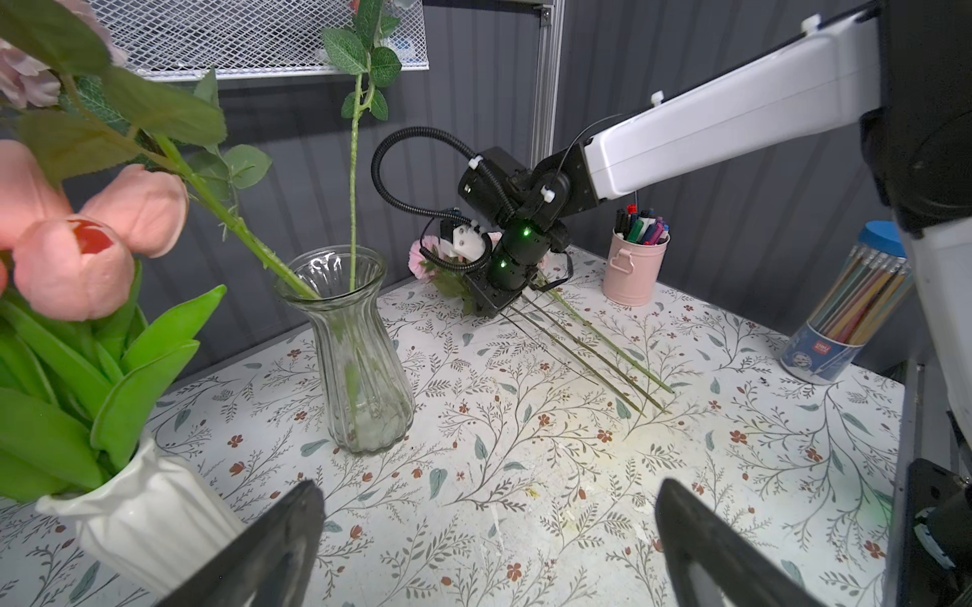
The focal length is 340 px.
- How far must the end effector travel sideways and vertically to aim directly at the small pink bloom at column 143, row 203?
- left: 6.5 inches / up: 2.1 inches
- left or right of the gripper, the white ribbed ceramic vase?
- left
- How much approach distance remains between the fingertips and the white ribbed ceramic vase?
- ~2.8 inches
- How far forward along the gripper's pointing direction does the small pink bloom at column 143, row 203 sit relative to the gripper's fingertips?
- ~4.1 inches
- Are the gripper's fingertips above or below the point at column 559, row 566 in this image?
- above
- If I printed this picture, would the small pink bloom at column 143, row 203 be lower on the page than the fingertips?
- no
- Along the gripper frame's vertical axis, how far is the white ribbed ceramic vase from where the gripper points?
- down: 5.0 inches
